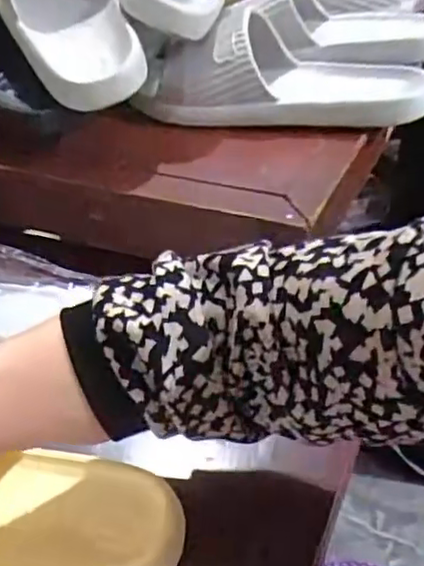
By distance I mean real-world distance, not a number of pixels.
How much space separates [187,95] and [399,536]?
92.3 cm

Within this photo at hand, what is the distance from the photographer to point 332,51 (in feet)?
2.21

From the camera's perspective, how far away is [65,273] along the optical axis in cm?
54.6

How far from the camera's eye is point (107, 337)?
0.31 meters

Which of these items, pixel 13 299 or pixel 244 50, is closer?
pixel 13 299

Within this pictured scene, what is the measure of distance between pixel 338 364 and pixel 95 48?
0.38 m

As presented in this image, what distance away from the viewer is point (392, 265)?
0.28 metres

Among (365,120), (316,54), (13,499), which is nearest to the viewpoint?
(13,499)

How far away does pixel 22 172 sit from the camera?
57.8 centimetres

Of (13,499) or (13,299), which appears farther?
(13,299)

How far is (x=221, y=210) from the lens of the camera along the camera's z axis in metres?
0.52

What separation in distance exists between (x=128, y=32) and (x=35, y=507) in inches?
15.04

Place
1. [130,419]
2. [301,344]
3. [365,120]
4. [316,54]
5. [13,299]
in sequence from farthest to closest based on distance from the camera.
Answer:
[316,54], [365,120], [13,299], [130,419], [301,344]

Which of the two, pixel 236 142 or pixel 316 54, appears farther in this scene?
pixel 316 54

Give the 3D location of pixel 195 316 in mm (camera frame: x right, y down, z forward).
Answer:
(-8, 17, 320)

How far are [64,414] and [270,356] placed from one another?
4.24 inches

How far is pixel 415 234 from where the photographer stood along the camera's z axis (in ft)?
0.96

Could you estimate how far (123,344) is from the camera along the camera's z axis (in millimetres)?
313

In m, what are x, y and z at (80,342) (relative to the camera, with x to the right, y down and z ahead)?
(-0.071, 0.032, 0.347)

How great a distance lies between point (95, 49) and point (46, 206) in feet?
0.45

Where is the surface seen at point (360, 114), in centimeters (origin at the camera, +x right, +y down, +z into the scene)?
(12.2, -13.8, 58.8)

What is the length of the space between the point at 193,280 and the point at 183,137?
0.31m

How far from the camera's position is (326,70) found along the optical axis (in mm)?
657
